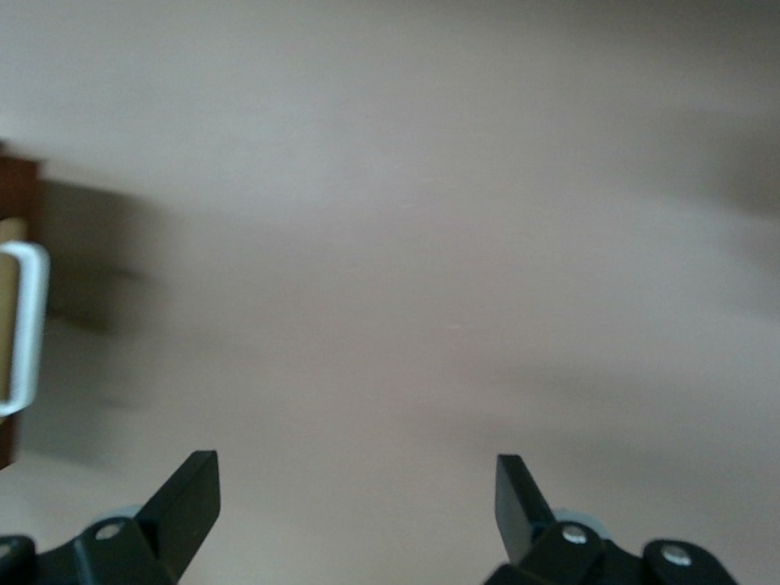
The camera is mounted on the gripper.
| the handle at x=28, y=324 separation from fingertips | 43 cm |
